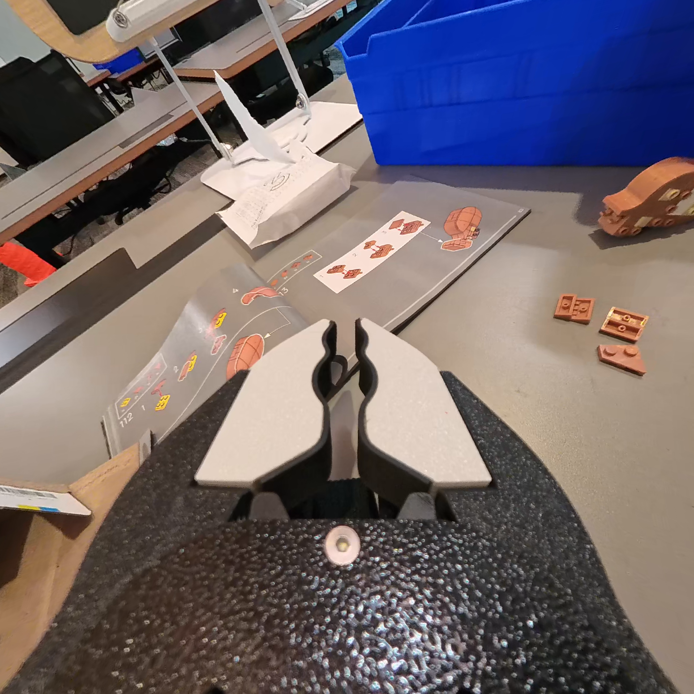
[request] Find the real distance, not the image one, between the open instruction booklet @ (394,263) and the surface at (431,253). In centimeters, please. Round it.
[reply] 3
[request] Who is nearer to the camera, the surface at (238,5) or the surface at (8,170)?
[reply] surface at (238,5)
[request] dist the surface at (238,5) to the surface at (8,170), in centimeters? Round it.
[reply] 244
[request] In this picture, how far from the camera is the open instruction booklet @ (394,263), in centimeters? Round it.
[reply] 23
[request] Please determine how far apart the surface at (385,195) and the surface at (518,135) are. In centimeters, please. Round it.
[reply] 11
